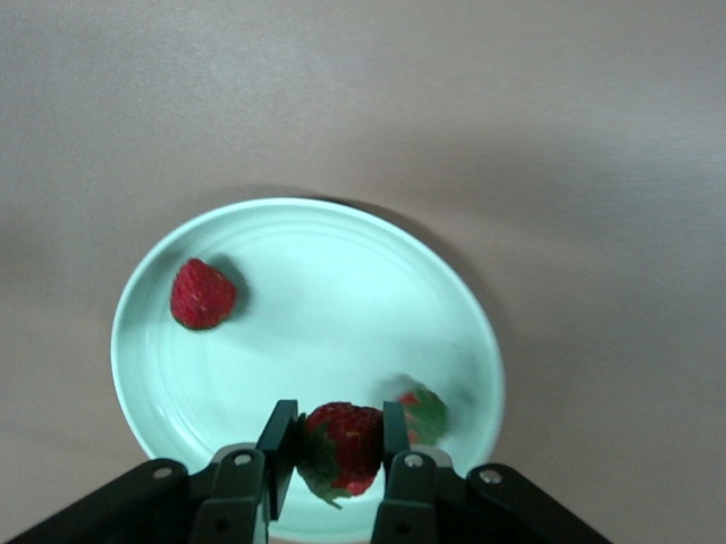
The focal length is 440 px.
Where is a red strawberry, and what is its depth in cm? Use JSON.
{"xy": [202, 295], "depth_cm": 20.4}
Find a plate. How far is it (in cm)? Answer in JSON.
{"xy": [348, 311], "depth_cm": 22.0}
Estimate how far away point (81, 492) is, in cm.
29.0
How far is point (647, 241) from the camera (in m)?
0.20
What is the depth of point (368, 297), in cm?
21.6
